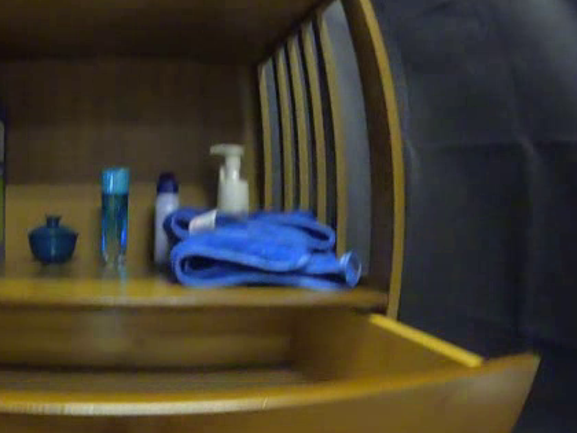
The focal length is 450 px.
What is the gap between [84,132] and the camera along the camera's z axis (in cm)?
63.2

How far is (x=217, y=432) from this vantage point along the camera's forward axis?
154mm

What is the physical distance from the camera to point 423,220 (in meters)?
1.002

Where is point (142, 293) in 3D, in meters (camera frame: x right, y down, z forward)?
(-0.120, 0.073, 0.353)

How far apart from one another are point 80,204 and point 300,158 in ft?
1.094

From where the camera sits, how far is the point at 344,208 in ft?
1.640

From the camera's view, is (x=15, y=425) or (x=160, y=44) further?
(x=160, y=44)

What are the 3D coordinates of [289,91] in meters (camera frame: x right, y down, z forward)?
(0.015, -0.202, 0.634)

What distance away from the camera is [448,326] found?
0.900 meters

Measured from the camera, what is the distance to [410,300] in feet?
3.275

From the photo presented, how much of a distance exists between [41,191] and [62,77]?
0.220 meters

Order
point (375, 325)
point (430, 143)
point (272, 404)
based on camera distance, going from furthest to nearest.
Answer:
point (430, 143) > point (375, 325) > point (272, 404)

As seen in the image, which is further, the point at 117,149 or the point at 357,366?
the point at 117,149

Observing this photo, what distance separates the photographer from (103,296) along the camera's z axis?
12.61 inches

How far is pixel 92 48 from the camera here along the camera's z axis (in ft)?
1.962

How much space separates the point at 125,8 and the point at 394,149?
364mm

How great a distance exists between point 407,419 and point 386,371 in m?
0.144
